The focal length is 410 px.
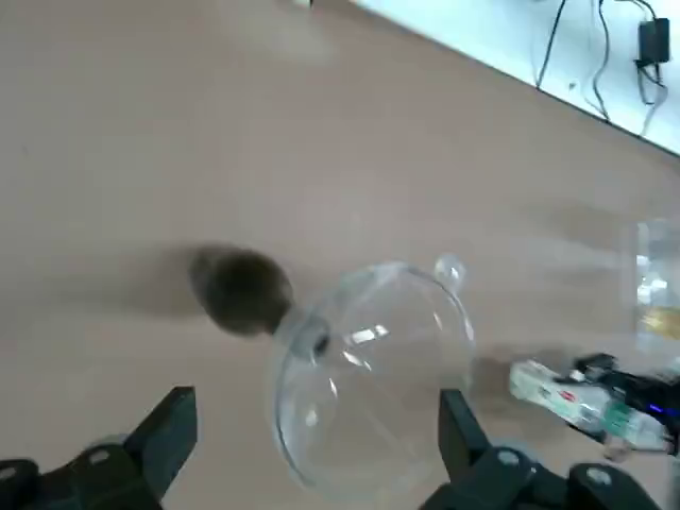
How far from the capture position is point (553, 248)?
78.0 centimetres

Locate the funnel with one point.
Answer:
(372,384)

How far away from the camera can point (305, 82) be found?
54.1 centimetres

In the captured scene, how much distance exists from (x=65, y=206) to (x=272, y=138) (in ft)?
0.811

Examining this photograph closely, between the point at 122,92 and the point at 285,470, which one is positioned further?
the point at 285,470

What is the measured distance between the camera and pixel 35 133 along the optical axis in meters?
0.422

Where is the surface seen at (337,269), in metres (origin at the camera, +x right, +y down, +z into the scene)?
(-0.006, 0.012, 0.587)

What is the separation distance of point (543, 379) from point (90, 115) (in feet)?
2.391

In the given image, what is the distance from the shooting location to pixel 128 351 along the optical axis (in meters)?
0.479

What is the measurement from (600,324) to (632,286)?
12.9 cm

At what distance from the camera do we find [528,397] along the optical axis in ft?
2.257

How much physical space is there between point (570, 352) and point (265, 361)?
0.633 meters

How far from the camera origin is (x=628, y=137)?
851 millimetres

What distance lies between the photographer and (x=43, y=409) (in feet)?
1.467

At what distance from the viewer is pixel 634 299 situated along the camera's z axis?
0.914 meters

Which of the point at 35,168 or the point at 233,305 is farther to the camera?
the point at 35,168

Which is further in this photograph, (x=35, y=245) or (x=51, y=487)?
(x=35, y=245)

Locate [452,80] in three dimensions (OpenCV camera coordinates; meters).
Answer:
(0.173, -0.283, 0.643)
